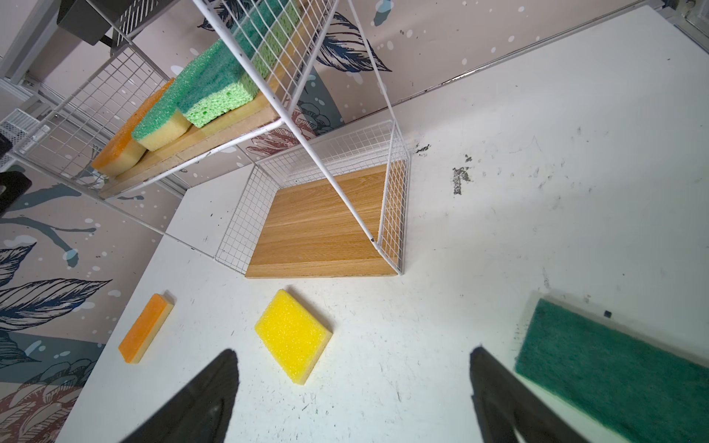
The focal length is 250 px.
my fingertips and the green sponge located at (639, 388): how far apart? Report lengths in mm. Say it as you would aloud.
two hundred thirty-eight millimetres

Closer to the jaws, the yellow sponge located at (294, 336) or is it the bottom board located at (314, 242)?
the yellow sponge

